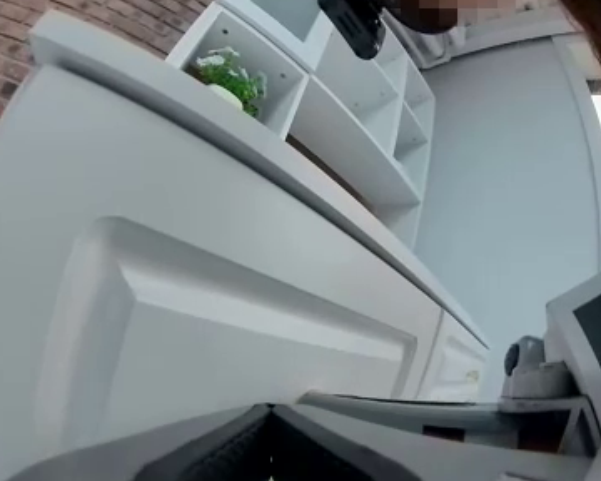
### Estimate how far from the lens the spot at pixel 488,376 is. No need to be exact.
roughly 0.81 metres

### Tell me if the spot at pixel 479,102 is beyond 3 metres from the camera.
no

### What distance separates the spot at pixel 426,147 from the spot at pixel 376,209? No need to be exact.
roughly 0.38 metres

